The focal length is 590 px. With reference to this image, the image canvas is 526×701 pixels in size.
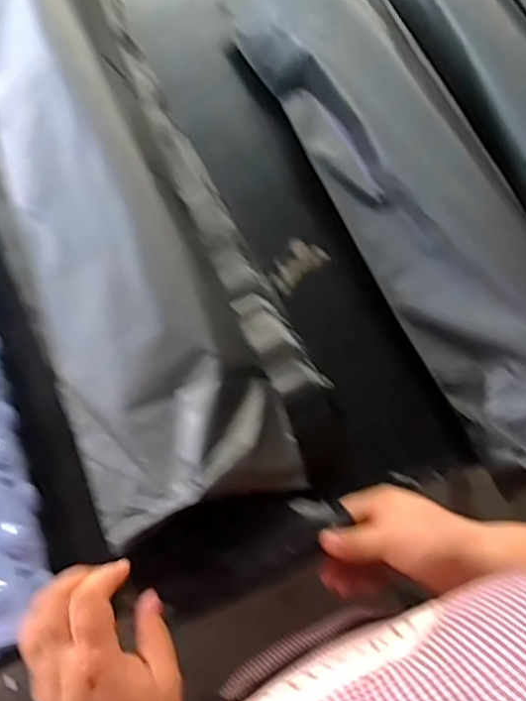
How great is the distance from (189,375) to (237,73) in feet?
1.493

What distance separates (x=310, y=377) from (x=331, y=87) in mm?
326

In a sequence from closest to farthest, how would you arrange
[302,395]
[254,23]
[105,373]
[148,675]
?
[148,675] → [105,373] → [302,395] → [254,23]

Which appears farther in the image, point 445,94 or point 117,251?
point 445,94

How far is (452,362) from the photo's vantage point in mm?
548

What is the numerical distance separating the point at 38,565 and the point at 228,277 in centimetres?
31.2

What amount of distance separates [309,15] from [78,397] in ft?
1.617

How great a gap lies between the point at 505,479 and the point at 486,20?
50.3cm

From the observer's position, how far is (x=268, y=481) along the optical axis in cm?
45.3

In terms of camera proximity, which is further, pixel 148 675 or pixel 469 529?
pixel 469 529

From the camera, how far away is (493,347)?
0.532m

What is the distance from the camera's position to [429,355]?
561 millimetres

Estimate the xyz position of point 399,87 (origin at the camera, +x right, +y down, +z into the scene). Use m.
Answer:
(0.139, -0.260, 0.634)

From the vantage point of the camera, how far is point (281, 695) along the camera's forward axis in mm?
290

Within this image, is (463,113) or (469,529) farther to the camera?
(463,113)

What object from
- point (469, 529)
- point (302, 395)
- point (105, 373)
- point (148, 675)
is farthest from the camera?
point (302, 395)

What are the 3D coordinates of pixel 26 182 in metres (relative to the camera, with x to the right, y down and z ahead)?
(-0.222, -0.153, 0.581)

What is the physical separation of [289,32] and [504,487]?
0.542 m

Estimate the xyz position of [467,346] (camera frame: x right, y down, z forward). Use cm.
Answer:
(18.8, -0.1, 54.6)

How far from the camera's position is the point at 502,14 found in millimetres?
693

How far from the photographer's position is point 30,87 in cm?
61.3

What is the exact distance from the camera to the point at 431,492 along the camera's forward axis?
1.727 feet

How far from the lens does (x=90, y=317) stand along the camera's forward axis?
0.505m
